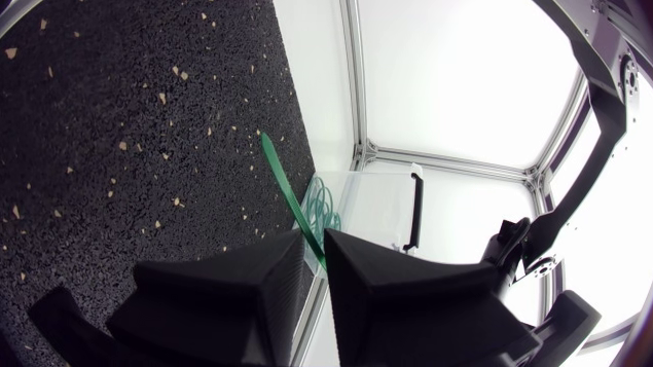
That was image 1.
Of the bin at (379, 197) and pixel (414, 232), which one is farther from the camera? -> the bin at (379, 197)
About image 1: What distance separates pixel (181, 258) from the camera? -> 0.145 m
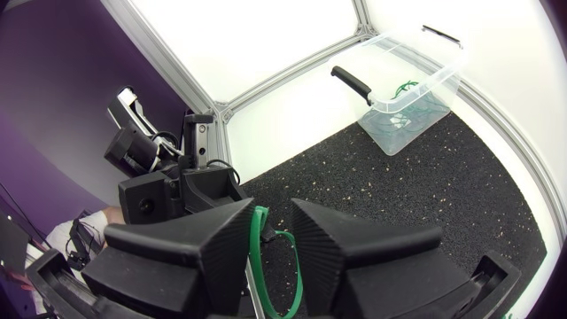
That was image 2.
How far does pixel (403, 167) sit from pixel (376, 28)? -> 0.609 m
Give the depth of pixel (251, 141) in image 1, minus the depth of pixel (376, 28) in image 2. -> -0.414 m
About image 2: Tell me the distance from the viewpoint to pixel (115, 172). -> 1.242 m
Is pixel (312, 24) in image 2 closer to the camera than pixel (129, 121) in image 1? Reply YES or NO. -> NO
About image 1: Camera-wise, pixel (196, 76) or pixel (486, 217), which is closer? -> pixel (196, 76)
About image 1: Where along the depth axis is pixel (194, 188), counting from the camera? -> 0.153 m
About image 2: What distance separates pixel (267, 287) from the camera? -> 0.328 m
